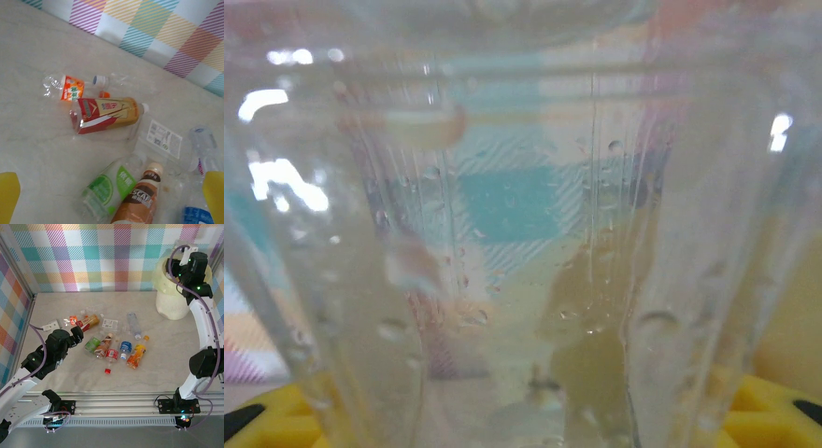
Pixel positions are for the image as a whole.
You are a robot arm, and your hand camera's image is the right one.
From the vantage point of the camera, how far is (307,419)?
60 mm

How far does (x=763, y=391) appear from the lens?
6.5 centimetres

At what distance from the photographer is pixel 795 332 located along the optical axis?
0.31 metres

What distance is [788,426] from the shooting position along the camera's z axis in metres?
0.06

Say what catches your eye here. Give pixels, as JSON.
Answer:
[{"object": "clear bottle", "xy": [523, 234]}]

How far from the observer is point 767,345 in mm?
323

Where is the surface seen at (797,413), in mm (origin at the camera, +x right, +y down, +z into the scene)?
(44, 30, 58)

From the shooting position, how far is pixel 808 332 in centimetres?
30.5

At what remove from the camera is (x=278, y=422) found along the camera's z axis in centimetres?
5.9

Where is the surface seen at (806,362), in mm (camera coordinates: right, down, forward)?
(241, 115, 305)

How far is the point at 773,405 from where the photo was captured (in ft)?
0.20
